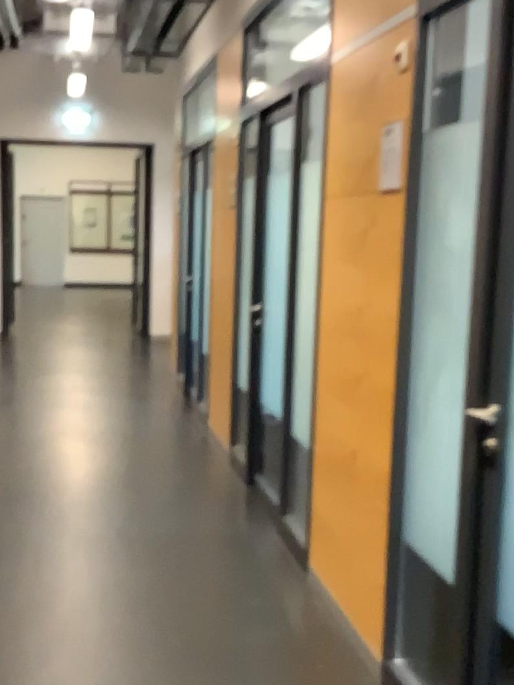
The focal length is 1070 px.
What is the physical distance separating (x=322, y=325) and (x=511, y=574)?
1.55 metres

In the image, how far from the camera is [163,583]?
4335 mm

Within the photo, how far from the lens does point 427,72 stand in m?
3.28

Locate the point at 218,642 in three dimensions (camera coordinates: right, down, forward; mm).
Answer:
(-135, 1063, 3745)

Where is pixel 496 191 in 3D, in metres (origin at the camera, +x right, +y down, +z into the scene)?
(0.56, -0.35, 2.57)

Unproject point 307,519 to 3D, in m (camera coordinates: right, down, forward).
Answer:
(0.21, 0.72, 4.38)

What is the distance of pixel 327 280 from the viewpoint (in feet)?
12.7

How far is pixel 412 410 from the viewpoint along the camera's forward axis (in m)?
3.20

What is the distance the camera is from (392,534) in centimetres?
334

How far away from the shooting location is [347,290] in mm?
3719

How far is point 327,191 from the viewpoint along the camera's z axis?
378cm

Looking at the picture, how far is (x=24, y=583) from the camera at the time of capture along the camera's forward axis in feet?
14.0

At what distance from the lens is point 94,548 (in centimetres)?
474
